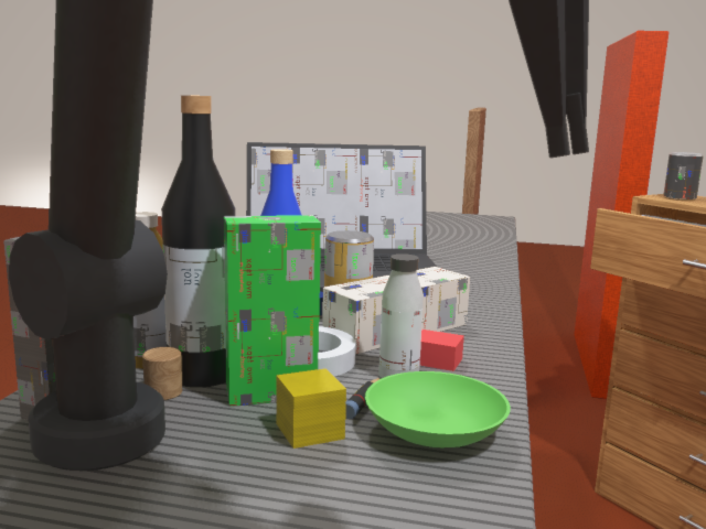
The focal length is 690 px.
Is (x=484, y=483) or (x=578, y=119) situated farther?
(x=484, y=483)

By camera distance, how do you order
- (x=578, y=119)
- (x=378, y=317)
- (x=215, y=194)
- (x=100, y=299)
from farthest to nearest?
1. (x=378, y=317)
2. (x=215, y=194)
3. (x=100, y=299)
4. (x=578, y=119)

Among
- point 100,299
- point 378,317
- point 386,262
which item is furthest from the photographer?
point 386,262

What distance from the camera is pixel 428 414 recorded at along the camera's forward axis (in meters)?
0.671

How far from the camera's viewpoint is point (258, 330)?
67.2cm

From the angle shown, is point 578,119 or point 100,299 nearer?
point 578,119

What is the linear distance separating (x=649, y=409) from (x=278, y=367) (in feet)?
4.325

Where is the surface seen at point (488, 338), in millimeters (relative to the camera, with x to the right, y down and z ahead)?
(177, 98, 901)

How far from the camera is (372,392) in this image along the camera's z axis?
65.8 cm

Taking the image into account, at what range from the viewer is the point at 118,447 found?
0.563 m

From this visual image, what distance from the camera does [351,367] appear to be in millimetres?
787

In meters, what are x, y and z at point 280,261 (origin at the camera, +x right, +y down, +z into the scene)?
(-0.070, -0.003, 0.661)

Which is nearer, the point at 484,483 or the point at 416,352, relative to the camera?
the point at 484,483

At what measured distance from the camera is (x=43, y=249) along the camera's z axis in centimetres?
52.2

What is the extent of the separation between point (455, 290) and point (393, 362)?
210mm

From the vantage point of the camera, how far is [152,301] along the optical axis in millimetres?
590

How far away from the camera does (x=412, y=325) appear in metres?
0.739

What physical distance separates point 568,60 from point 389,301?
422 mm

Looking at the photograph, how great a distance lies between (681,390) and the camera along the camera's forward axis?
5.325 feet

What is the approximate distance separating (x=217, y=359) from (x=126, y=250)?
0.207m

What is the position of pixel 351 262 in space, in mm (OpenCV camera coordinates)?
(-2, -2, 902)

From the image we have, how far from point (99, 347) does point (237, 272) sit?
0.148 meters

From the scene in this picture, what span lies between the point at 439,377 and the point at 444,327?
227 millimetres
